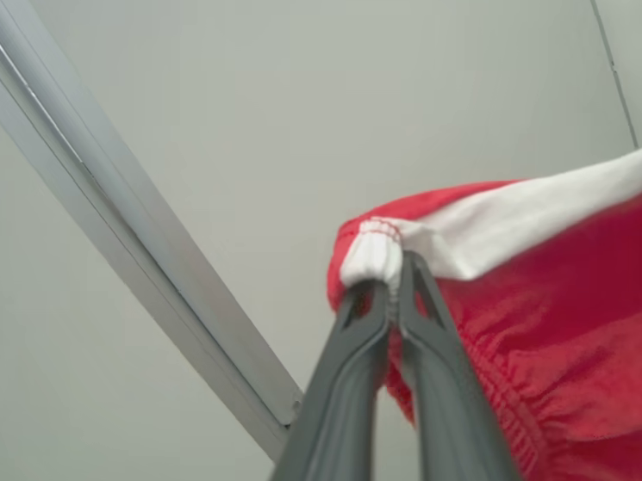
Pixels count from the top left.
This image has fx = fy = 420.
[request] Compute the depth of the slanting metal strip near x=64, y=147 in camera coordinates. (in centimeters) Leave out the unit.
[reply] 38.0
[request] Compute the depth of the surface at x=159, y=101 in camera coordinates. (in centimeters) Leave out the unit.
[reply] 44.3
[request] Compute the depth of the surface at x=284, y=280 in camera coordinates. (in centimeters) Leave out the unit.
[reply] 49.8
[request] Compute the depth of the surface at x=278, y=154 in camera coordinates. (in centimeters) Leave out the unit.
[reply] 50.8
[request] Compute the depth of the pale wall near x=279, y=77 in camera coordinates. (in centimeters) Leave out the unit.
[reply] 51.5
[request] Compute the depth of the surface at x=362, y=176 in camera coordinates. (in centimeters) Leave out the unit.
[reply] 56.1
